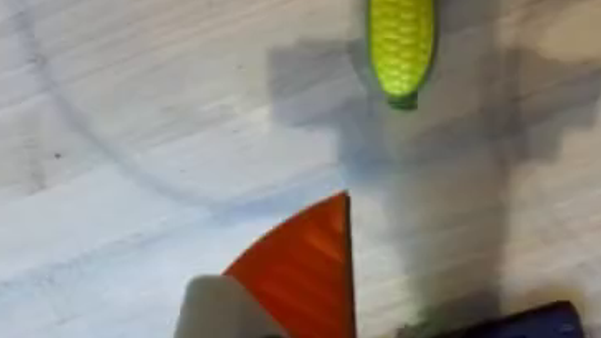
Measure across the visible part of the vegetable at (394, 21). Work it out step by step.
Real size ≈ 3.6 cm
Edge pixels: (365, 21), (436, 21)
Apparent size = 436 − 365 = 71 px
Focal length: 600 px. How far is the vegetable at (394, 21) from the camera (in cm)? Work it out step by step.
Distance from the camera = focal length × real size ÷ apparent size = 600 × 3.6 ÷ 71 = 30.4 cm
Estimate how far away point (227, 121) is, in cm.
34.5
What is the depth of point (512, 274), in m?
0.377
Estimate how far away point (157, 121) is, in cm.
34.5
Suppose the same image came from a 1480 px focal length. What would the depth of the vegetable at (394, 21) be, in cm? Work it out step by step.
Distance from the camera = focal length × real size ÷ apparent size = 1480 × 3.6 ÷ 71 = 75.0 cm
